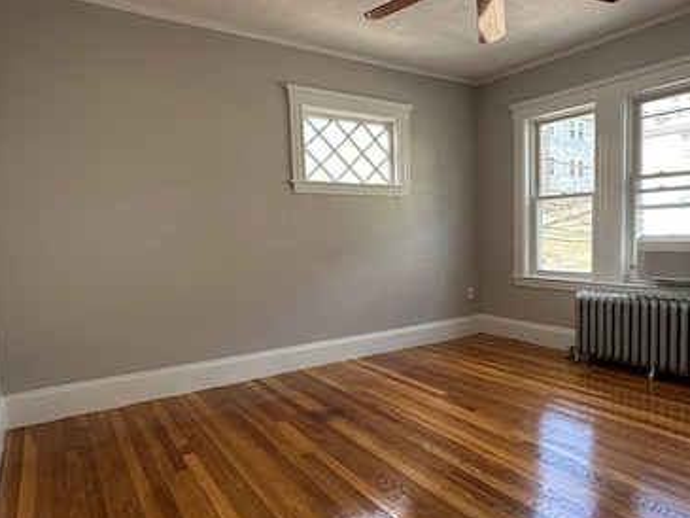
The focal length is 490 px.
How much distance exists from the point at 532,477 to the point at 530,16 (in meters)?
3.16

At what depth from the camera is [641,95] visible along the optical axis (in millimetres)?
3792

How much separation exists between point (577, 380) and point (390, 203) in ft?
7.44

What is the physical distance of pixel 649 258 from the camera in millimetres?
3640

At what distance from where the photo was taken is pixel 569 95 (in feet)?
13.9

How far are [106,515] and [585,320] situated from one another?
3.58 metres

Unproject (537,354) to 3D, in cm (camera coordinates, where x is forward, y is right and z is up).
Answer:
(436, 180, -88)

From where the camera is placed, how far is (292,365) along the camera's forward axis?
4.20 meters

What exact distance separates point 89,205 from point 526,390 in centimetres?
325

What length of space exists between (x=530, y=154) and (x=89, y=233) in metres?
3.88

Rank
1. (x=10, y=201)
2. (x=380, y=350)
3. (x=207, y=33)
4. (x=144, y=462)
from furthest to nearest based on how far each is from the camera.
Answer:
(x=380, y=350)
(x=207, y=33)
(x=10, y=201)
(x=144, y=462)

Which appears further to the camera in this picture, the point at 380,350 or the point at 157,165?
the point at 380,350

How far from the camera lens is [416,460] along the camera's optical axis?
2.48m

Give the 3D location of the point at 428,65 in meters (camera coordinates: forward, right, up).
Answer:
(4.72, 0.83, 1.86)

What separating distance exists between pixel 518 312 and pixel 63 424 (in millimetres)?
3951

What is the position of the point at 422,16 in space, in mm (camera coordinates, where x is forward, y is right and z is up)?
(3563, 587, 1754)

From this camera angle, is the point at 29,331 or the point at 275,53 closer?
the point at 29,331

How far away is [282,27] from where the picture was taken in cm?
384

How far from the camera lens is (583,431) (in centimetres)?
268

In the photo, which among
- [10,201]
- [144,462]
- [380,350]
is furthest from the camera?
[380,350]

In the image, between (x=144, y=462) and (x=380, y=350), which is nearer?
(x=144, y=462)

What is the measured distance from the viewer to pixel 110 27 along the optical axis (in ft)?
11.4

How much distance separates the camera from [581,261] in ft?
14.3
